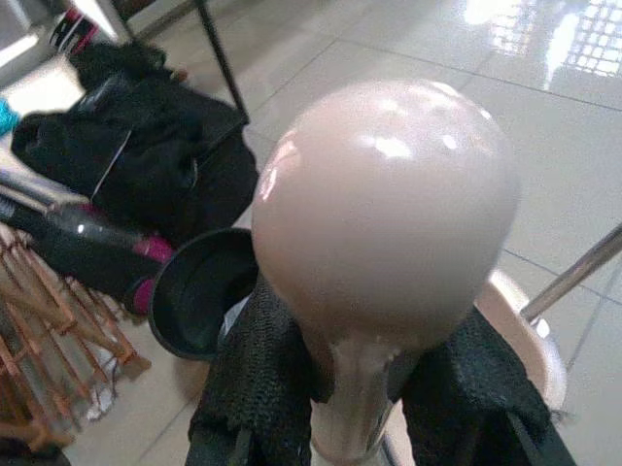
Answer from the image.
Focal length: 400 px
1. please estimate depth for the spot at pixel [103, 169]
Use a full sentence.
Along the camera's viewing axis, the spot at pixel [103, 169] is 29.6 in out.
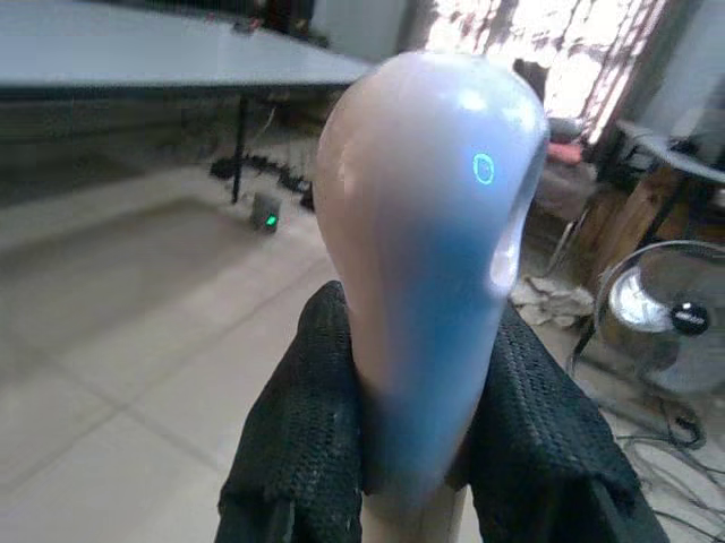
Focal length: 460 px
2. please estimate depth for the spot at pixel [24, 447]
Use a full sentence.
Along the camera's viewing axis, the spot at pixel [24, 447] is 32.0 in out.
